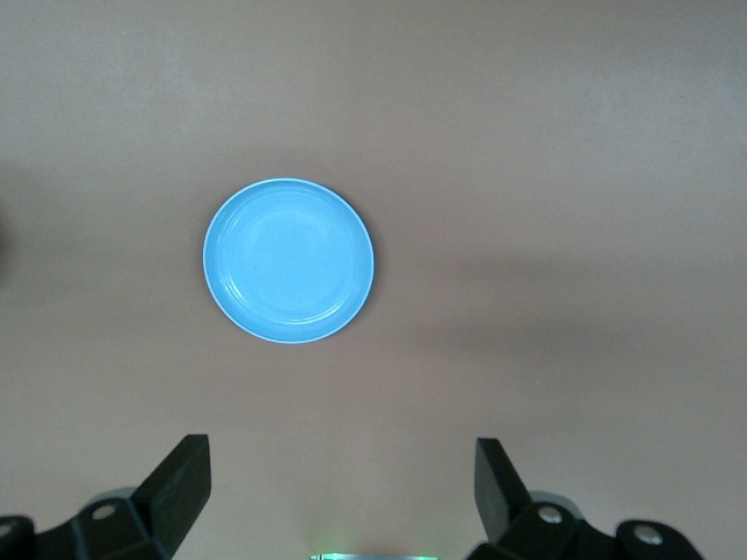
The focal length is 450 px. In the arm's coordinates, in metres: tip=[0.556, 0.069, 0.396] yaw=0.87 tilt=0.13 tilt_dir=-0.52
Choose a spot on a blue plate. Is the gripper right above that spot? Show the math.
Blue plate: pixel (288, 251)
Going straight down, the gripper lands at: (356, 253)
Gap right in the picture: about -0.080 m
Gap up in the picture: about 0.002 m
Picture right, in the arm's axes = (cos(yaw), sin(yaw)) = (cos(0.87), sin(0.87)) = (0.645, 0.764)
Picture up, in the arm's axes = (-sin(yaw), cos(yaw)) = (-0.764, 0.645)
Move = gap right * picture right + gap up * picture up = -0.080 * (0.645, 0.764) + 0.002 * (-0.764, 0.645) = (-0.053, -0.060) m
New position = tip + move = (0.556, 0.069) + (-0.053, -0.060) = (0.503, 0.009) m
Distance to move = sqrt((-0.053)^2 + (-0.060)^2) = 0.080 m
Lined up (within 0.02 m)? 0.080 >= 0.02, so no
